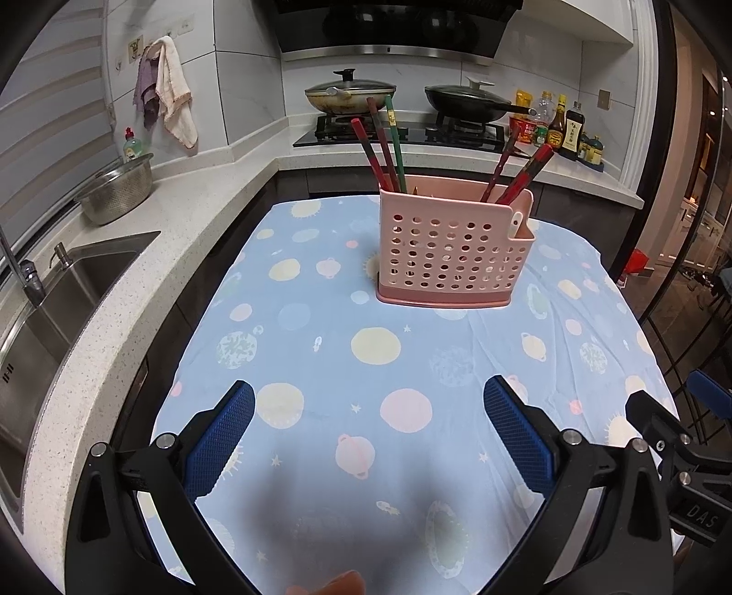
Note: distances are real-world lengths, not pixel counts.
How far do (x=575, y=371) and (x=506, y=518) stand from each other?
0.193m

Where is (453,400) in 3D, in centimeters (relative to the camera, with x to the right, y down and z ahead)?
(8.4, 10.1, 25.3)

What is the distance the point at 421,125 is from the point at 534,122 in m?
0.520

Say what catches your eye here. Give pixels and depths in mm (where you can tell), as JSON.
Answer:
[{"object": "perforated pink holder", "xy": [451, 250], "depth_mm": 289}, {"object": "sink", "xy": [69, 284]}]

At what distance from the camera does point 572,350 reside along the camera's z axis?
0.284 meters

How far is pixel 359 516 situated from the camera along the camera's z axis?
176mm

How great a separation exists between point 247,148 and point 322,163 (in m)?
0.279

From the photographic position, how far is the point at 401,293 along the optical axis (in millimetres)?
343

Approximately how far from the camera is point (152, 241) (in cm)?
37.7

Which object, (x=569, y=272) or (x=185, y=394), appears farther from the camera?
(x=569, y=272)

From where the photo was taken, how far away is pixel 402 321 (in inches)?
12.94

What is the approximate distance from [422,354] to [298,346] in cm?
13.5

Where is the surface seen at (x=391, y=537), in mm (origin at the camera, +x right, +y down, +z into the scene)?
(20, 190, 162)

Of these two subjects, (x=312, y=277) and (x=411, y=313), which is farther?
(x=312, y=277)

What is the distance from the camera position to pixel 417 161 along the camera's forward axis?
67.4cm

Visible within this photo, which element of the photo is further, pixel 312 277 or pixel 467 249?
pixel 312 277

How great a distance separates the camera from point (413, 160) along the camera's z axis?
67.1 cm

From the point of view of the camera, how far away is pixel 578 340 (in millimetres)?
295
